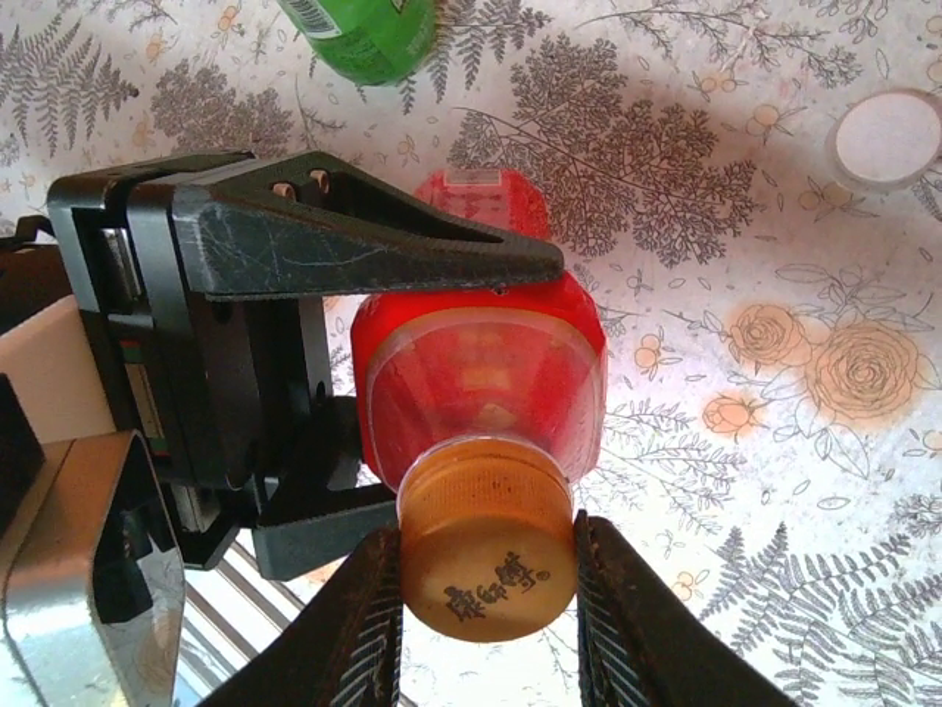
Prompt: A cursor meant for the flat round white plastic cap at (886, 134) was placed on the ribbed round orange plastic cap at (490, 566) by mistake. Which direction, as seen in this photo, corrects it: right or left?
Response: right

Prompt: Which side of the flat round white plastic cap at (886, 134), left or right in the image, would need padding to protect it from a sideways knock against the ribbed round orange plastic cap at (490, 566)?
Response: left

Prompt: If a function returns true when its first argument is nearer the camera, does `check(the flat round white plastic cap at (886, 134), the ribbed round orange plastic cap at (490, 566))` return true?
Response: no

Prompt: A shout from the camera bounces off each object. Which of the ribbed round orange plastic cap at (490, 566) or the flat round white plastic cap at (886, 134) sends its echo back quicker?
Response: the ribbed round orange plastic cap

